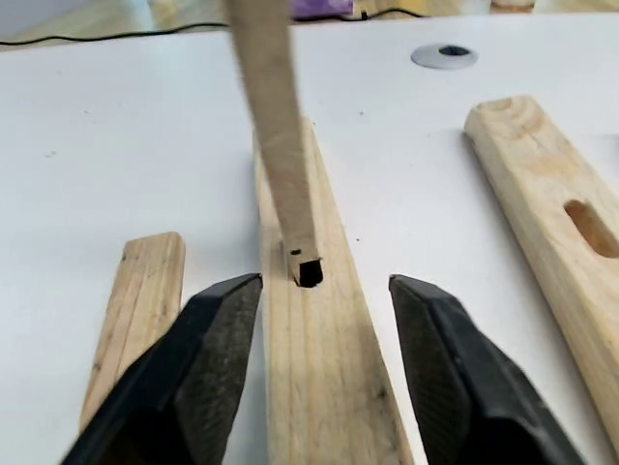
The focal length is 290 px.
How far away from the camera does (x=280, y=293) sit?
0.110 metres

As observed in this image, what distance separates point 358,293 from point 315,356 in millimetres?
28

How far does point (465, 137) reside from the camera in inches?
7.55

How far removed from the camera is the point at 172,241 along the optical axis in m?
0.142

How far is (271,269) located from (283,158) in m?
0.056

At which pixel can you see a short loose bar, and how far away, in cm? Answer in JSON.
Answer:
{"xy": [141, 301], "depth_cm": 12.1}

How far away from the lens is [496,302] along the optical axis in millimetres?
120

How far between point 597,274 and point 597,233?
0.025 meters

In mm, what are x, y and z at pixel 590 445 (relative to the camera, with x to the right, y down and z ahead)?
(87, 61, 91)

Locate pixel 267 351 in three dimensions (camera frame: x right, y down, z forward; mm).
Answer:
(-17, 33, 99)

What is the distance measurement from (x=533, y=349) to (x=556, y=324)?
0.017m

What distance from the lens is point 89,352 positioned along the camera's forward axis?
0.120m

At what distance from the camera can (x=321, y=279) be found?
11.1 centimetres

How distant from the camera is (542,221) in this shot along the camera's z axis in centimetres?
12.2

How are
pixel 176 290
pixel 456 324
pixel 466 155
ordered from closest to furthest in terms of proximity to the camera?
1. pixel 456 324
2. pixel 176 290
3. pixel 466 155

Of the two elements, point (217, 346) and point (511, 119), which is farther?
point (511, 119)

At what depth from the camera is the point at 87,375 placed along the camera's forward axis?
115 mm

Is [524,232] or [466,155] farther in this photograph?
[466,155]
